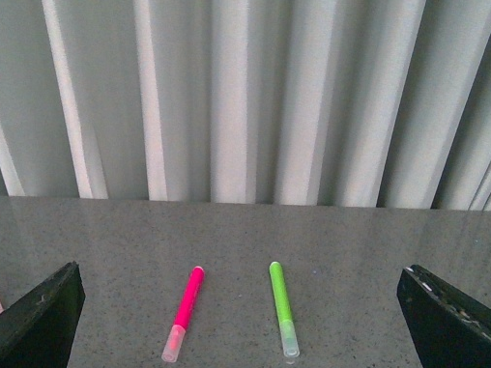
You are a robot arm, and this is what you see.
In the camera's picture, would you move the gripper up or down to point at the green marker at (283, 309)?
Answer:
down
Distance of the pink pen at (185, 313) from the gripper fingertips (cm)? Leave out the unit.
Answer:
35
Please report the distance between the lens and the green marker at (283, 309). Give it in cm. Leave out the unit.
Answer:
43
Relative to the hand, does the green marker at (283, 309) fall on the left or right?
Answer:
right
